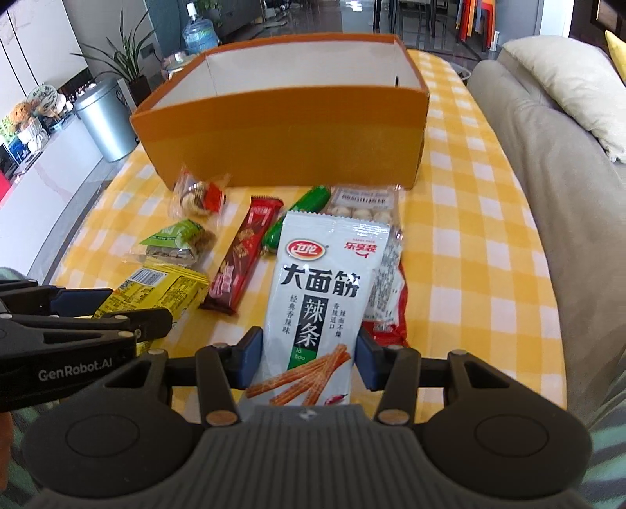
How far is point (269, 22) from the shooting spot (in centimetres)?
263.7

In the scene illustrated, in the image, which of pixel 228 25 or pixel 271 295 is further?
pixel 228 25

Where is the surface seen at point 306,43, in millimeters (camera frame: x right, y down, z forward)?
(-3, -311, 329)

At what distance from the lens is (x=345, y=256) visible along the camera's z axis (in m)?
0.141

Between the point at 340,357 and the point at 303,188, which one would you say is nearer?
the point at 340,357

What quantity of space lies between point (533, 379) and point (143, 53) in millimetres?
2595

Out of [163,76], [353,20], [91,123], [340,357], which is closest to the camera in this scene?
[340,357]

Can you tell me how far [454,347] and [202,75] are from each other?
47.0 cm

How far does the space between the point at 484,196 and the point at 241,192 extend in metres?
0.267

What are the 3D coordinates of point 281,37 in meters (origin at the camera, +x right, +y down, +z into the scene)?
(-0.039, -0.323, 0.324)

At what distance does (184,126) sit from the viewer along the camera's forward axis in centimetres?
24.5

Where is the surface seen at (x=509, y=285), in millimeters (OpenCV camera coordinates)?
(178, 19, 216)

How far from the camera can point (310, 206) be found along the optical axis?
0.860 ft

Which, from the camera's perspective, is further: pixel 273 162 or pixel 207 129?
pixel 273 162

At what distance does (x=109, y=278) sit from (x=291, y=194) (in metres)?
0.220

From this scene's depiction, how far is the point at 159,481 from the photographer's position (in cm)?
3.5

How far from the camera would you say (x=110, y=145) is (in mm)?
1110

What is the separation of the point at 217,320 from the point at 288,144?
17.0 centimetres

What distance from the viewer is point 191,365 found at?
8.6 centimetres

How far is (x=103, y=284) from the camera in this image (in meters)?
0.264

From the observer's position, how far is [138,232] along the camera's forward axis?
29.8 cm

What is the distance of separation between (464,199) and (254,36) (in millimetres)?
3062

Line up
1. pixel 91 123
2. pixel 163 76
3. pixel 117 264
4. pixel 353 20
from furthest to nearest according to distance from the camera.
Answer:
pixel 353 20
pixel 163 76
pixel 91 123
pixel 117 264
